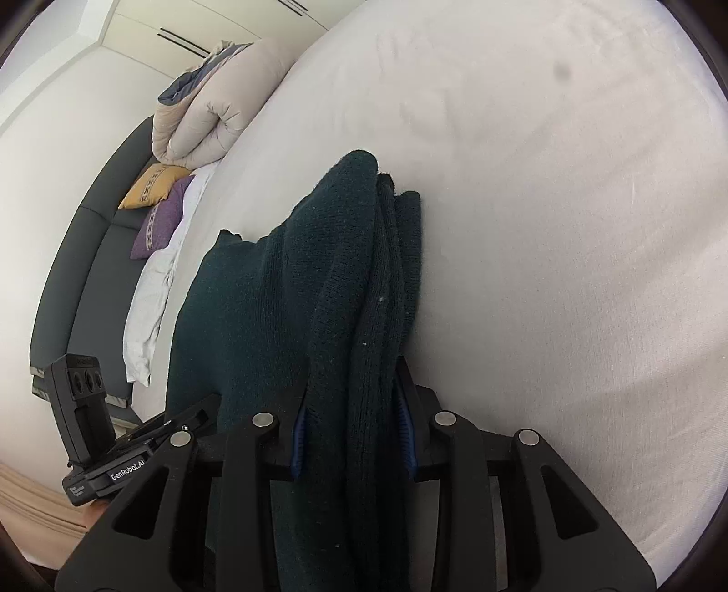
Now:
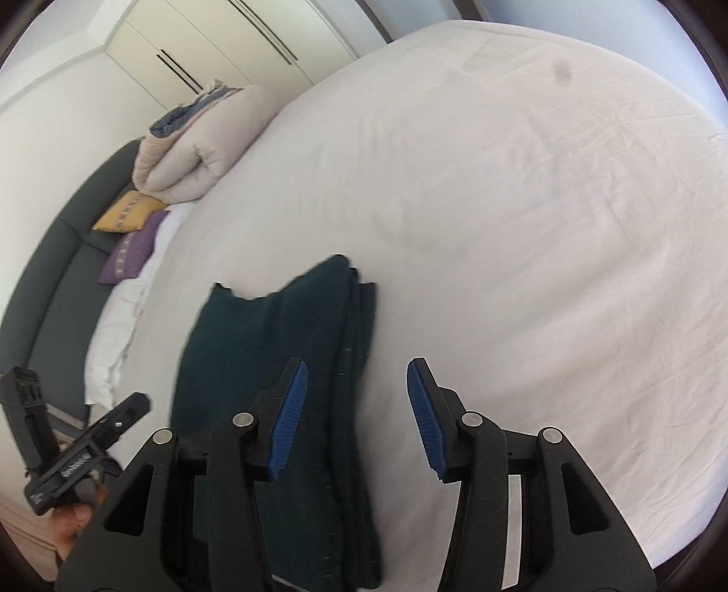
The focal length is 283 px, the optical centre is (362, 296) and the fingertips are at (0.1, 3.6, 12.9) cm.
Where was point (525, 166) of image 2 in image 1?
[596, 40]
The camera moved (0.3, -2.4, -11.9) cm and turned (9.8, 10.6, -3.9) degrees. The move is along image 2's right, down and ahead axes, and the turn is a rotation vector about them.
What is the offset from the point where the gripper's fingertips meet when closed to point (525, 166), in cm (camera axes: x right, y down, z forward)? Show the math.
Match in image 1: (596, 40)
Lens distortion: too large to triangulate
Estimated depth: about 24.2 cm
Right of the camera: about 17.3 cm
Down from the camera: about -13.7 cm
Offset = (right, down, depth) - fingertips = (17.3, -13.7, 24.2) - (0.1, 3.6, 12.9) = (17.2, -17.3, 11.3) cm
Would the fingertips close on that exact spot? no
